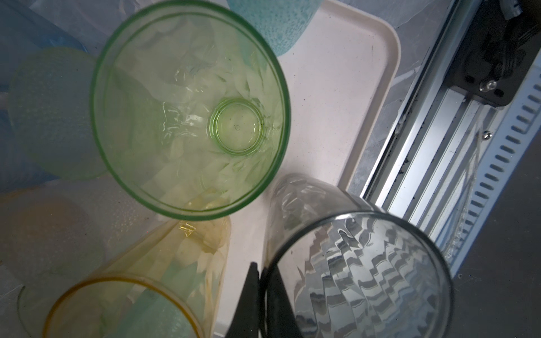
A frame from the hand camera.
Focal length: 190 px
Input: What distance is the point at (x=434, y=35) from the camera at?
A. 84 centimetres
B. 41 centimetres
C. 20 centimetres
D. 10 centimetres
Output: C
Input: What's the spatial distance between the point at (x=198, y=320) and the point at (x=86, y=246)?
A. 7 centimetres
B. 10 centimetres
C. 22 centimetres
D. 15 centimetres
Output: B
Input: How far away does the point at (x=461, y=164) sit from the point where this was shot?
A. 43 centimetres
B. 22 centimetres
C. 6 centimetres
D. 11 centimetres
Output: B
Input: Range to the point at (x=198, y=320)?
A. 4 centimetres
B. 10 centimetres
C. 2 centimetres
D. 6 centimetres
Output: B
